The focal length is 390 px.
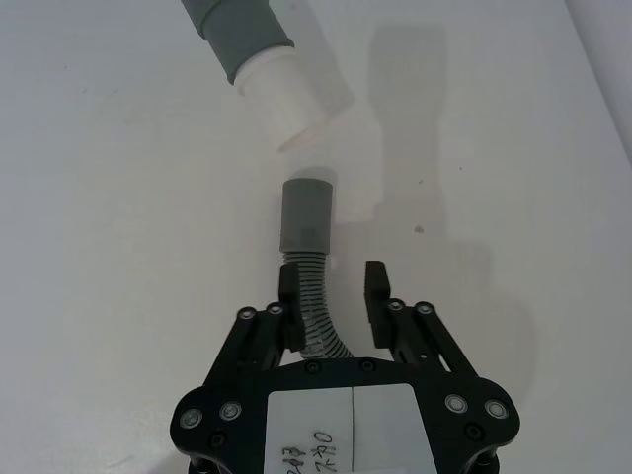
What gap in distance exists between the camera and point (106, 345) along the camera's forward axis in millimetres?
224

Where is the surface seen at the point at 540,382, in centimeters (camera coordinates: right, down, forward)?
(13.1, 8.6, 22.6)

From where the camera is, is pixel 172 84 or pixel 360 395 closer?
pixel 360 395

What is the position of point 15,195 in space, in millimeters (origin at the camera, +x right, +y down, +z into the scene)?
(-181, -25, 230)

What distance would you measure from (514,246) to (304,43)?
0.586 feet

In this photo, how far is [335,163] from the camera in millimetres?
234

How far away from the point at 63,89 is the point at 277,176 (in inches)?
5.60

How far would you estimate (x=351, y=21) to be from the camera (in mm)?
242

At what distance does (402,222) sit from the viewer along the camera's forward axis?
233mm

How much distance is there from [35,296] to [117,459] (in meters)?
0.105

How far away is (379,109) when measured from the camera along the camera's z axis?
237 millimetres

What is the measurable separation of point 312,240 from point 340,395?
0.101m

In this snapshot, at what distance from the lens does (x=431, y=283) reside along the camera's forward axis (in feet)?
0.755

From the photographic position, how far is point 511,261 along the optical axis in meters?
0.232

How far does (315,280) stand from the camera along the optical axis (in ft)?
0.635

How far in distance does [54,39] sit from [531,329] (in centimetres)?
33.9

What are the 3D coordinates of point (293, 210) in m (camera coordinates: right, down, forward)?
(-0.013, -0.013, 0.202)

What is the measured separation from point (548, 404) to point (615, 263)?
0.094 m

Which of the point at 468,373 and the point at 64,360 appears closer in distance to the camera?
the point at 468,373

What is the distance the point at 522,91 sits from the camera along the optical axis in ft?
0.792
